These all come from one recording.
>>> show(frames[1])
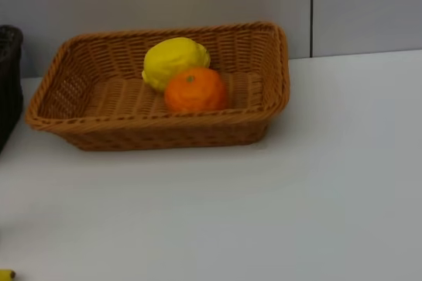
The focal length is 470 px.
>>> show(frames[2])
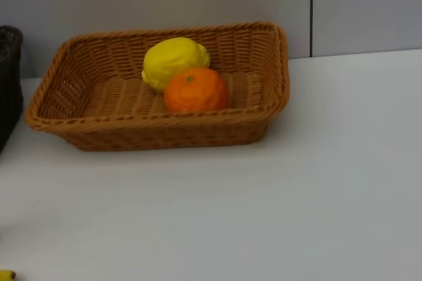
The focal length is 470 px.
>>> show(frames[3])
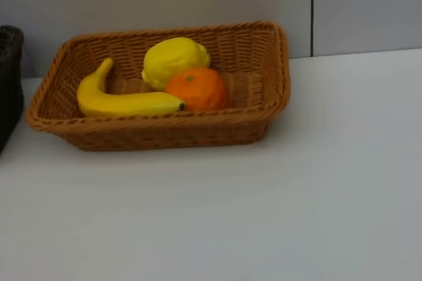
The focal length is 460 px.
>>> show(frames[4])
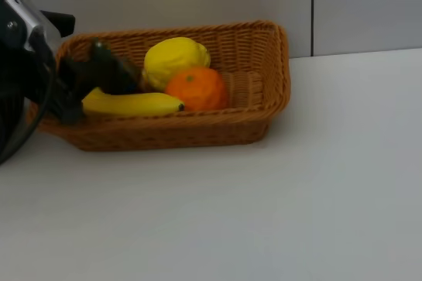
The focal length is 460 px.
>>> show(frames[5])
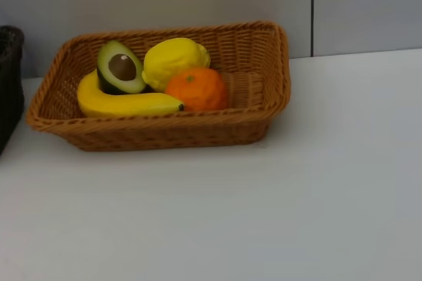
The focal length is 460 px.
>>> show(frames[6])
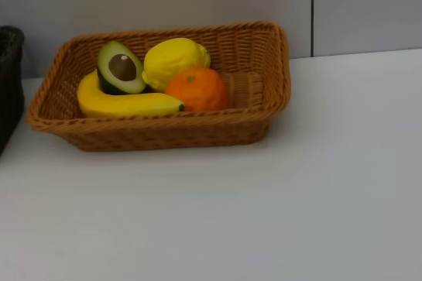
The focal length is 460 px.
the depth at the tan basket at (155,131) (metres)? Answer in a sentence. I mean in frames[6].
Looking through the camera, the tan basket at (155,131) is about 0.527 m away.
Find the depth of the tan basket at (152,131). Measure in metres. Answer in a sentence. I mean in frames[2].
The tan basket at (152,131) sits 0.534 m from the camera.
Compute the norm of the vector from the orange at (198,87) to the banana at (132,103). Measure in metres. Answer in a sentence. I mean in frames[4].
Going straight from the orange at (198,87) to the banana at (132,103) covers 0.078 m.
